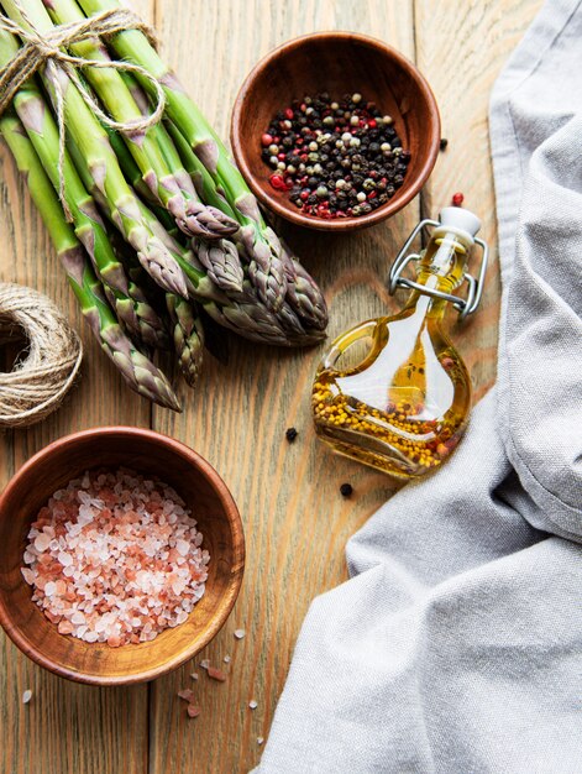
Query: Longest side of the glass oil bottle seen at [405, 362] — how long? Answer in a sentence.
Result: I'd guess 13.4 cm.
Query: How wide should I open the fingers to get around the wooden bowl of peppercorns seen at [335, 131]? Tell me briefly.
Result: Roughly 10.5 cm.
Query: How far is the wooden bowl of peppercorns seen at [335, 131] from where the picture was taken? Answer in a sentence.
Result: Its depth is about 64.9 cm.
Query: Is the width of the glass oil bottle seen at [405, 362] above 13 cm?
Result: Nope
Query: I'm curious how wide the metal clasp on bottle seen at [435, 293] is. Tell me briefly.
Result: Around 4.7 cm across.
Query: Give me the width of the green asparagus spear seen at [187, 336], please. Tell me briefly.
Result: About 1.4 cm, judging by the image.
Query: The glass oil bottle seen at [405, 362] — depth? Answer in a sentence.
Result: I'd estimate 62.2 cm.
